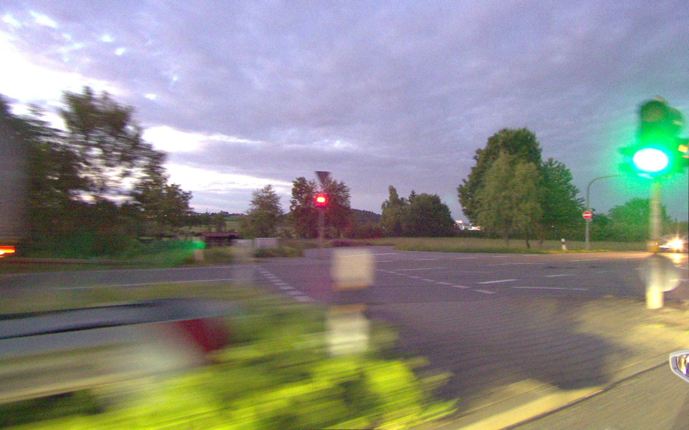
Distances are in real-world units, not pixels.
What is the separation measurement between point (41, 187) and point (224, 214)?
60332 mm

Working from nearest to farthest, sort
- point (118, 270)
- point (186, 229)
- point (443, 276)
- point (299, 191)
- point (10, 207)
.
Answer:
1. point (10, 207)
2. point (443, 276)
3. point (118, 270)
4. point (186, 229)
5. point (299, 191)

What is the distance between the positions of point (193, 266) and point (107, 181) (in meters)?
5.93

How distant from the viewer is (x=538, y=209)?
30200 millimetres

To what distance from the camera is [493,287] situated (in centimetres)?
847

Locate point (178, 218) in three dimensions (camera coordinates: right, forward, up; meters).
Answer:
(-29.25, 61.41, -0.17)

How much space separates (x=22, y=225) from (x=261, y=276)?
5769 mm

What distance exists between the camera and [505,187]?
107 feet

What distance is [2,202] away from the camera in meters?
7.81

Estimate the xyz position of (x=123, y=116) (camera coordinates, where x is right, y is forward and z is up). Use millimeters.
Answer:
(-9183, 14550, 3984)

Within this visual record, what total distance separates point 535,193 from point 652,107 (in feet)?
91.2

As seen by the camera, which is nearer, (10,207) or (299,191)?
(10,207)

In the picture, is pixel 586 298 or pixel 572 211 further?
pixel 572 211

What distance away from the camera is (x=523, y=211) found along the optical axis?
30.2 m

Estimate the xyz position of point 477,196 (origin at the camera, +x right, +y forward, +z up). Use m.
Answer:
(13.18, 35.77, 2.03)

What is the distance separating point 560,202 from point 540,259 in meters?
17.0

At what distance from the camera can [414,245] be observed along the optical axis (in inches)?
1155

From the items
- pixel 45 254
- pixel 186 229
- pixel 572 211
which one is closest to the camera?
pixel 45 254

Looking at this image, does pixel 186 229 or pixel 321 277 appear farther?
pixel 186 229

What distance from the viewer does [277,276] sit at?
34.6 feet

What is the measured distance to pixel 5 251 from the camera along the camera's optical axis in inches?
329

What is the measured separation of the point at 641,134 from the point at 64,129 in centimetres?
1903

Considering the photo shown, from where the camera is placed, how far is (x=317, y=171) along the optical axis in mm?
18262
